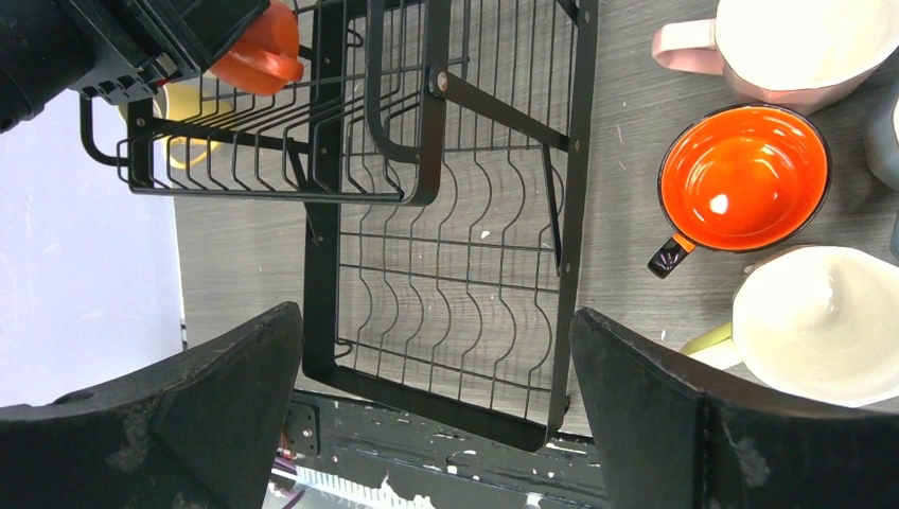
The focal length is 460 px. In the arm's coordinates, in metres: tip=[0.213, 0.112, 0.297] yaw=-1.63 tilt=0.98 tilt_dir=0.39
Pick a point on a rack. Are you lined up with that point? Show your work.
Rack: at (435, 119)
Where the gripper would land if it went straight down: (624, 273)
Error right in the picture ≈ -0.031 m
Error up in the picture ≈ 0.078 m
Picture right, in the arm's axes = (cos(yaw), sin(yaw)) = (cos(-1.63), sin(-1.63)) = (-0.059, -0.998)
Picture up, in the arm's axes = (-sin(yaw), cos(yaw)) = (0.998, -0.059)
Move = error right · picture right + error up · picture up = -0.031 · (-0.059, -0.998) + 0.078 · (0.998, -0.059) = (0.080, 0.026) m
Target = tip + move = (0.213, 0.112) + (0.080, 0.026) = (0.293, 0.138) m
Length of the move = √(0.080² + 0.026²) = 0.084 m
Lined up (within 0.02 m)? 0.084 ≥ 0.02, so no
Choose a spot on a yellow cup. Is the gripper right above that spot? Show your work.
Yellow cup: at (179, 106)
Where the gripper would land if it went straight down: (624, 273)
Error right in the picture ≈ -0.291 m
Error up in the picture ≈ 0.135 m
Picture right, in the arm's axes = (cos(yaw), sin(yaw)) = (cos(-1.63), sin(-1.63)) = (-0.059, -0.998)
Picture up, in the arm's axes = (-sin(yaw), cos(yaw)) = (0.998, -0.059)
Move = error right · picture right + error up · picture up = -0.291 · (-0.059, -0.998) + 0.135 · (0.998, -0.059) = (0.152, 0.282) m
Target = tip + move = (0.213, 0.112) + (0.152, 0.282) = (0.365, 0.394) m
Length of the move = √(0.152² + 0.282²) = 0.320 m
Lined up (within 0.02 m)? 0.320 ≥ 0.02, so no
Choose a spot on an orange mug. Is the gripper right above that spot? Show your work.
Orange mug: at (744, 172)
Where the gripper would land if it went straight down: (624, 273)
Error right in the picture ≈ 0.087 m
Error up in the picture ≈ 0.076 m
Picture right, in the arm's axes = (cos(yaw), sin(yaw)) = (cos(-1.63), sin(-1.63)) = (-0.059, -0.998)
Picture up, in the arm's axes = (-sin(yaw), cos(yaw)) = (0.998, -0.059)
Move = error right · picture right + error up · picture up = 0.087 · (-0.059, -0.998) + 0.076 · (0.998, -0.059) = (0.071, -0.091) m
Target = tip + move = (0.213, 0.112) + (0.071, -0.091) = (0.284, 0.021) m
Length of the move = √(0.071² + (-0.091)²) = 0.115 m
Lined up (within 0.02 m)? 0.115 ≥ 0.02, so no
